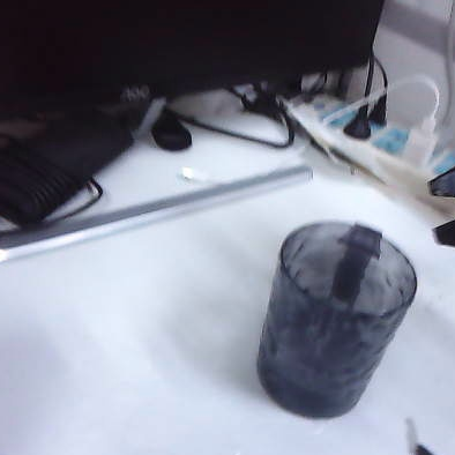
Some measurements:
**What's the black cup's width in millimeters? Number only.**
67

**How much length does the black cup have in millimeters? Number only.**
116

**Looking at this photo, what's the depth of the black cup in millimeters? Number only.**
309

